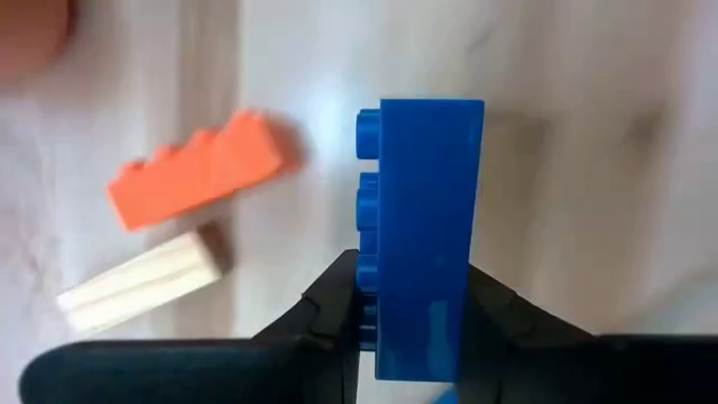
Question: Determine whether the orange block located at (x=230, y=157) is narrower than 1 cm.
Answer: No

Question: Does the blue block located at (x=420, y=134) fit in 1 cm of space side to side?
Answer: No

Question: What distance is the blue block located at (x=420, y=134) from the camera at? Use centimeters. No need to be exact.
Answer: 7

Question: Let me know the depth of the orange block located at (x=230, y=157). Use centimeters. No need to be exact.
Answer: 13

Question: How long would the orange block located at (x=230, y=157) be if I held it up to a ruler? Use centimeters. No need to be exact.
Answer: 7

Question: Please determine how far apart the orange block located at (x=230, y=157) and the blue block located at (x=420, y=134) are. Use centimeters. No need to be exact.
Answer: 9

